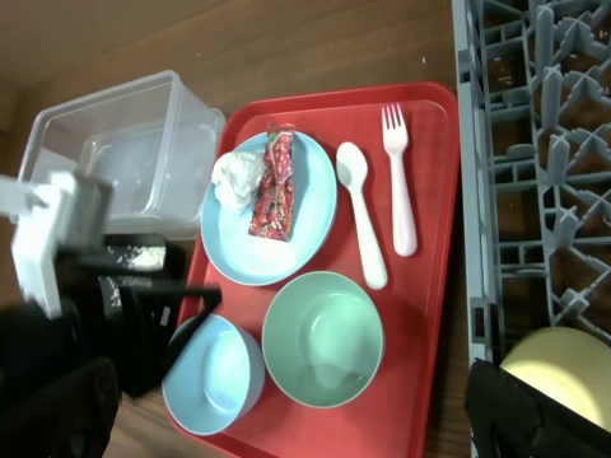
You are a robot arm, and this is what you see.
<question>What's the range from the camera to point (x=340, y=197), in cm?</question>
<answer>45.1 centimeters</answer>
<question>Checking: how far is point (x=97, y=300) from my camera right now, in cm?</question>
<answer>23.5 centimeters</answer>
<question>Point (x=225, y=297) — depth, in cm?</question>
<answer>49.1 centimeters</answer>
<question>What distance is point (x=304, y=339) from the camera at, in cm?</question>
<answer>42.3 centimeters</answer>
<question>Estimate the distance from the camera to point (x=495, y=52). Answer in cm.</question>
<answer>40.2 centimeters</answer>
<question>Tell me the distance from the viewpoint to point (x=332, y=341). Answer in cm.</question>
<answer>41.0 centimeters</answer>
